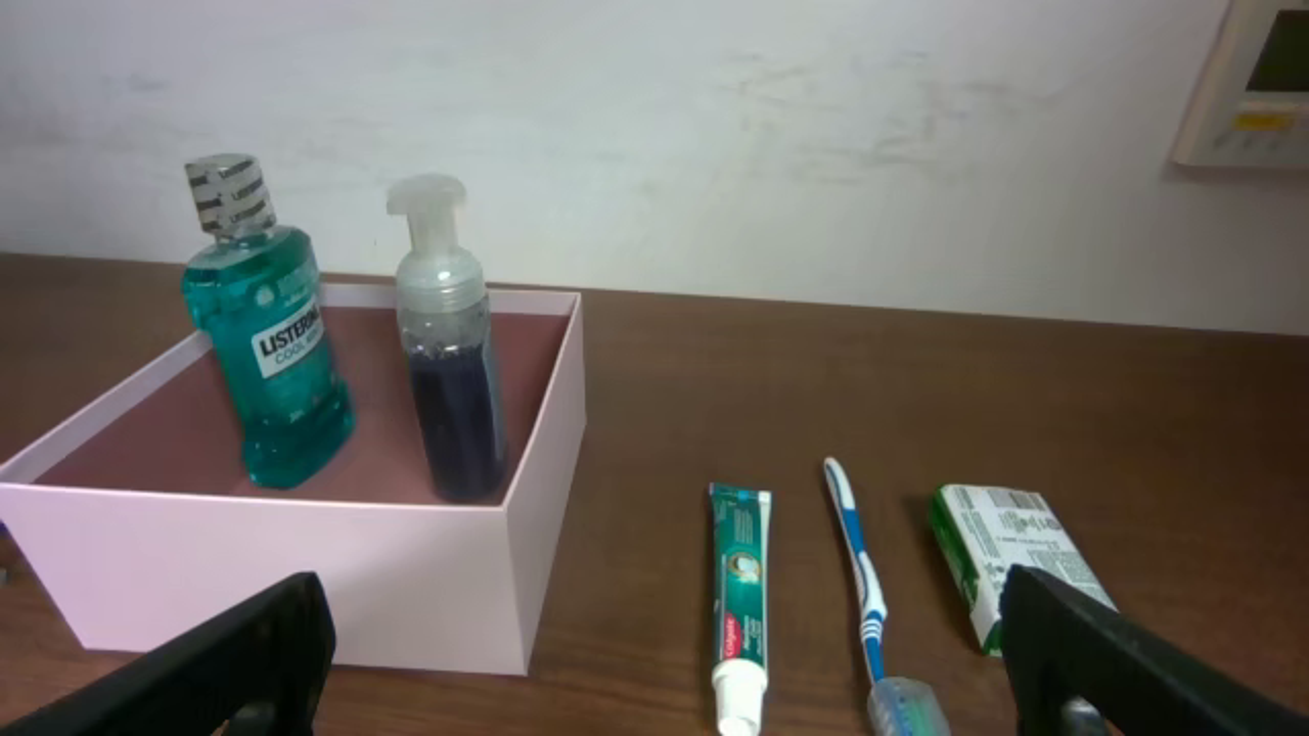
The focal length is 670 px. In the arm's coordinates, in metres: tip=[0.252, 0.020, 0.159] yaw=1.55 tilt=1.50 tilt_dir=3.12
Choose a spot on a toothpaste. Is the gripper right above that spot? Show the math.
Toothpaste: at (743, 508)
Where the gripper would land: below the image
Offset right in the image: about 0.050 m
Offset up in the image: about 0.204 m
Image right, in the arm's axes = (cos(yaw), sin(yaw)) = (cos(1.55), sin(1.55)) = (0.021, 1.000)
Image up, in the arm's axes = (-sin(yaw), cos(yaw)) = (-1.000, 0.021)
Move = offset right * image right + offset up * image up = 0.050 * (0.021, 1.000) + 0.204 * (-1.000, 0.021) = (-0.203, 0.054) m
New position = tip + move = (0.252, 0.020) + (-0.203, 0.054) = (0.049, 0.074) m
Length of the move = sqrt((-0.203)^2 + 0.054^2) = 0.210 m
Lined up (within 0.02 m)? 0.210 >= 0.02, so no
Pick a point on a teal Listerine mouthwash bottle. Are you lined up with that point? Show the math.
Teal Listerine mouthwash bottle: at (252, 274)
Where the gripper would land: below the image
Offset right in the image: about -0.194 m
Offset up in the image: about 0.233 m
Image right, in the arm's axes = (cos(yaw), sin(yaw)) = (cos(1.55), sin(1.55)) = (0.021, 1.000)
Image up, in the arm's axes = (-sin(yaw), cos(yaw)) = (-1.000, 0.021)
Move = offset right * image right + offset up * image up = -0.194 * (0.021, 1.000) + 0.233 * (-1.000, 0.021) = (-0.237, -0.189) m
New position = tip + move = (0.252, 0.020) + (-0.237, -0.189) = (0.015, -0.169) m
Length of the move = sqrt((-0.237)^2 + (-0.189)^2) = 0.303 m
Lined up (within 0.02 m)? 0.303 >= 0.02, so no
